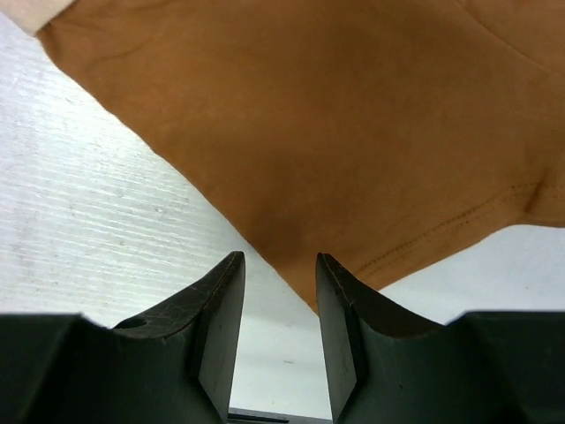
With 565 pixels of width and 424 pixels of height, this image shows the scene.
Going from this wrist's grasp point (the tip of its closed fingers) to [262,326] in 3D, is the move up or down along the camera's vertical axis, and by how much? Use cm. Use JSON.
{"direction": "down", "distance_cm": 4.6}

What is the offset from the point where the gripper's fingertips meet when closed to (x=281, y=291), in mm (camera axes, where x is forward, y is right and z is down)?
(31, 3, 23)

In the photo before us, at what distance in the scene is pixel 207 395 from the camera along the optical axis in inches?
3.16

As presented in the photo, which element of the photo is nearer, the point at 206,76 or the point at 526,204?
the point at 206,76

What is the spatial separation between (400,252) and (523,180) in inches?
2.38

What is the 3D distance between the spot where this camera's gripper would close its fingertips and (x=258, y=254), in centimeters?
2.0

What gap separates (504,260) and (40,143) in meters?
0.22

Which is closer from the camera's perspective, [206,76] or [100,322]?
[206,76]

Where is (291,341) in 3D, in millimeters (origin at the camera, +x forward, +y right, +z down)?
(201, 6, 76)

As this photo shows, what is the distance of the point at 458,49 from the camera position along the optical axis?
0.396 ft

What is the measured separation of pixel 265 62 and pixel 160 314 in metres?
0.09

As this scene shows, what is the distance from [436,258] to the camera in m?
0.17

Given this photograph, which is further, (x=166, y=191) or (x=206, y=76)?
(x=166, y=191)

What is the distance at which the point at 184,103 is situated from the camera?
0.419 feet

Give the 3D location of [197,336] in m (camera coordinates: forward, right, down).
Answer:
(0.072, -0.017, 0.026)

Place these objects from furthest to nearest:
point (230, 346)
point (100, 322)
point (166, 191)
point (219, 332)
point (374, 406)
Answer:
point (100, 322)
point (166, 191)
point (230, 346)
point (219, 332)
point (374, 406)

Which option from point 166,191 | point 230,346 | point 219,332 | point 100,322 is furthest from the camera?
point 100,322

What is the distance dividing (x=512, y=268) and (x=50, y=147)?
8.81 inches

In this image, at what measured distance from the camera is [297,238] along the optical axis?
0.16 metres

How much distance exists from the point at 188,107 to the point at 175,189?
3.7 cm

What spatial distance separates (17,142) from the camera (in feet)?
0.45

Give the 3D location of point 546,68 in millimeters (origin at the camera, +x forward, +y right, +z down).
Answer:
(126, 97, -52)

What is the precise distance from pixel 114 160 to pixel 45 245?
59mm

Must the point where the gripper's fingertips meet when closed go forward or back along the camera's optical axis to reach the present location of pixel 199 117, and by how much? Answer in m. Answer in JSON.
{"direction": "back", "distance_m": 0.019}

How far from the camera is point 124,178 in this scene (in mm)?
145

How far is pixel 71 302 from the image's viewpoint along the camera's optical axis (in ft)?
0.59

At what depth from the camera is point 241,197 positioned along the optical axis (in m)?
0.15
